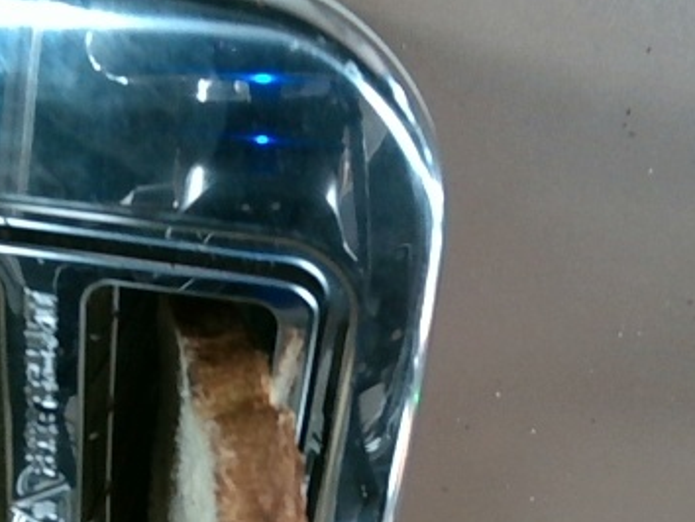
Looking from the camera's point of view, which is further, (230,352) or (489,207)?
(489,207)

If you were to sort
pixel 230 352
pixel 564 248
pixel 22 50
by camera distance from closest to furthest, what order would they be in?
pixel 22 50
pixel 230 352
pixel 564 248

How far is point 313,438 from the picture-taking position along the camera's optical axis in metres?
0.148

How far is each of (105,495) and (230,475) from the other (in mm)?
60

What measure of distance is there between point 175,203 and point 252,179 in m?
0.014

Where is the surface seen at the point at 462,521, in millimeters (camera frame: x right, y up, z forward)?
(58, -132, 378)

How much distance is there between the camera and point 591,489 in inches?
14.82

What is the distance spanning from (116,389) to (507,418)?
243 millimetres

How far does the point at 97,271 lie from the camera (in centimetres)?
13.4

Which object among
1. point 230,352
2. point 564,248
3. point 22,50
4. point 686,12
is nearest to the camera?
point 22,50

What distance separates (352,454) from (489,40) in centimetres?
20.5

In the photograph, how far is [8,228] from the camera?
0.130m

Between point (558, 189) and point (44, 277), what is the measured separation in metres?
0.241

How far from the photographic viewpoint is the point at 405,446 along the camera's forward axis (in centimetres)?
15.7

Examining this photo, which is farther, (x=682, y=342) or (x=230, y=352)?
(x=682, y=342)

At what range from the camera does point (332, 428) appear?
5.81 inches

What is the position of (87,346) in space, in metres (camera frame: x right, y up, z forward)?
(-0.050, -0.016, 0.142)

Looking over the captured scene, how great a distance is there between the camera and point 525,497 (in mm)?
376

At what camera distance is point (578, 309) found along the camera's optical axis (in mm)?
344

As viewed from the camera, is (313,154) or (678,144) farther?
(678,144)

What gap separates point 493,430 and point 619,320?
0.076 meters

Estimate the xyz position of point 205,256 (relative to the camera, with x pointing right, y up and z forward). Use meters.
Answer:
(-0.025, 0.001, 0.133)

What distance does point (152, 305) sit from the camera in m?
0.163
